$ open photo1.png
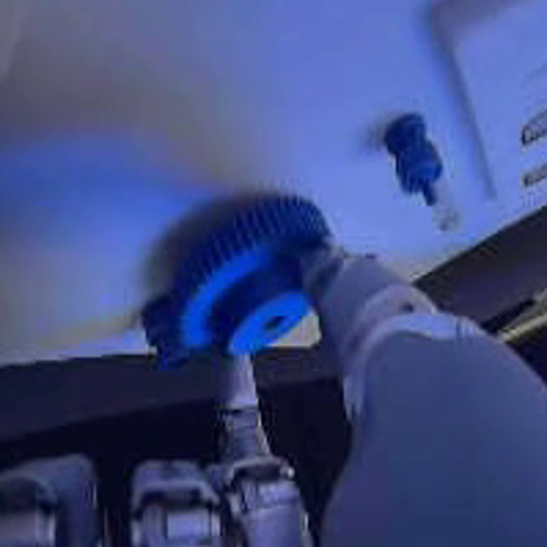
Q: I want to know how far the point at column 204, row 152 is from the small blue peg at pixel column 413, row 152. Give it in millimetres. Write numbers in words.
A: fifty-nine millimetres
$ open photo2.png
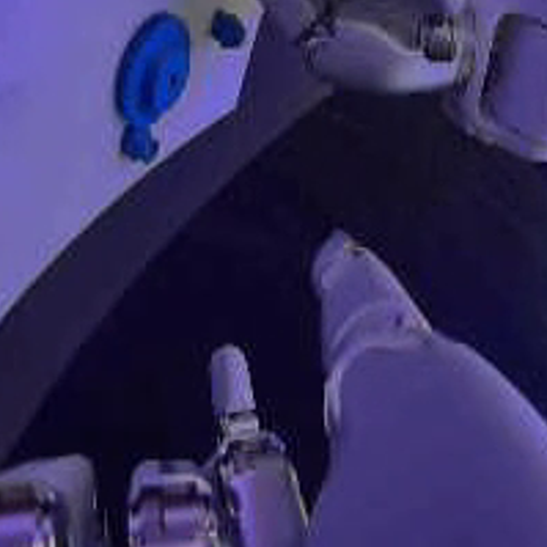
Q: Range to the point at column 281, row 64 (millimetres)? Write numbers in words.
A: four hundred sixty-seven millimetres
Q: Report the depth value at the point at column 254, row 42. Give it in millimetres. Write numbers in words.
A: three hundred sixty-five millimetres
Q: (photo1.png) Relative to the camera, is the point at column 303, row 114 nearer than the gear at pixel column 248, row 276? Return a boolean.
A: true
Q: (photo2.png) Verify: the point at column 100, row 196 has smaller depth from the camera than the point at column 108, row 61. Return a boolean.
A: false
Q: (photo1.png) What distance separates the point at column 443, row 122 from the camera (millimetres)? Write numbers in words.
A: one hundred twelve millimetres
